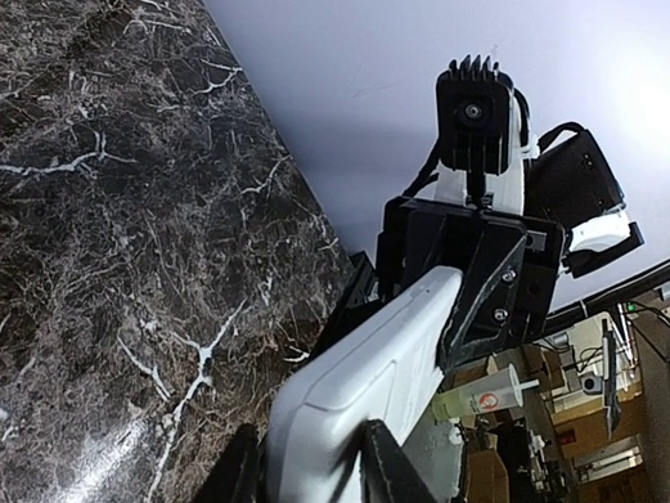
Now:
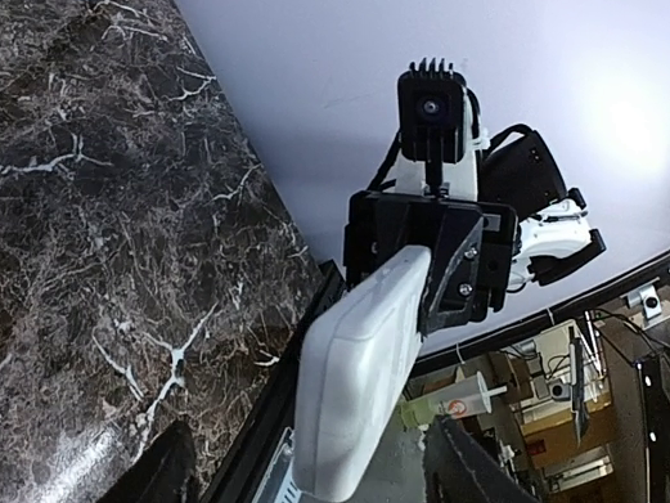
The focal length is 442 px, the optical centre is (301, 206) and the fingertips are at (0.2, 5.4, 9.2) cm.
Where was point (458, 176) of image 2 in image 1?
[503, 187]
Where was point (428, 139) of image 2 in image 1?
[470, 147]
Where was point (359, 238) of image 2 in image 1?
[392, 248]
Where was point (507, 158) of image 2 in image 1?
[557, 162]
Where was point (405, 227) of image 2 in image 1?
[439, 243]
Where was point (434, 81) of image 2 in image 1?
[476, 83]
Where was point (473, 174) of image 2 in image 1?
[520, 184]
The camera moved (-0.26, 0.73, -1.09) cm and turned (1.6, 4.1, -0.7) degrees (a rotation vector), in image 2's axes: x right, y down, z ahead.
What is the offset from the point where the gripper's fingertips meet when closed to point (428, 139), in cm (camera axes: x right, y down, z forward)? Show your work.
Same point in image 1: (470, 147)
Lens distortion: too large to triangulate
Estimated depth ≈ 22.5 cm
Right of the camera ≈ 6.7 cm
Down from the camera ≈ -3.5 cm
Offset = (right, down, depth) - fingertips = (6.7, -3.5, 22.5) - (0.2, 5.4, 9.2) = (6.5, -8.9, 13.3) cm
Between the fingers? no
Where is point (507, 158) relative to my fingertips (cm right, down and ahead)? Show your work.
Same point in image 1: (557, 162)
Lens distortion: too large to triangulate
Estimated depth ≈ 29.4 cm
Right of the camera ≈ 14.8 cm
Down from the camera ≈ -3.4 cm
Offset = (right, down, depth) - fingertips = (14.8, -3.4, 29.4) - (0.2, 5.4, 9.2) = (14.6, -8.8, 20.2) cm
Between the fingers? no
